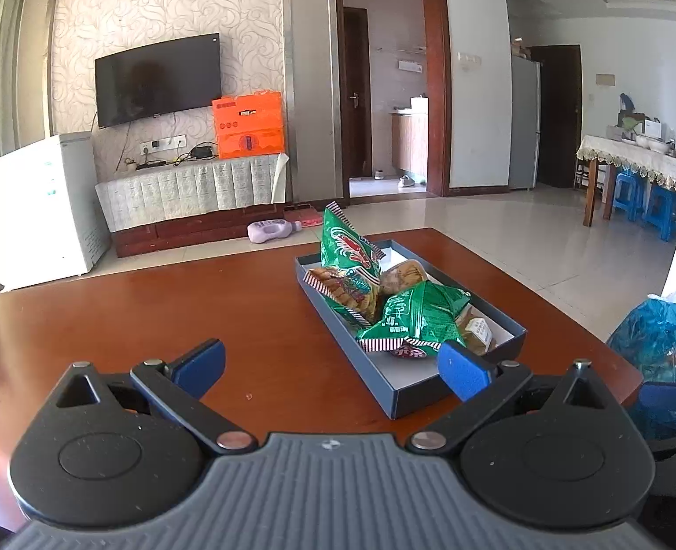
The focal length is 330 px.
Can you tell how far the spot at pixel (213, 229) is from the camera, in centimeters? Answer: 197.3 centimeters
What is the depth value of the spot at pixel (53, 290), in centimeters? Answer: 49.2 centimeters
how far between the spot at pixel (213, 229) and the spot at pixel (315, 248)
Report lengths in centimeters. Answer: 155.0 centimeters
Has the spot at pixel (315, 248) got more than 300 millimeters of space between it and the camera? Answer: Yes
